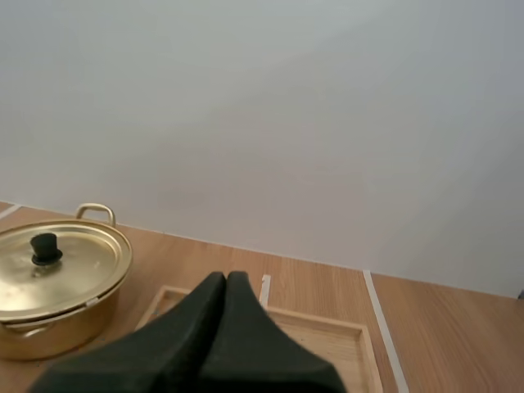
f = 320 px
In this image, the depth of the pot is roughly 12.8 in.
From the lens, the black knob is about 12.7 in away.
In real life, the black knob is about 1.3 in long.
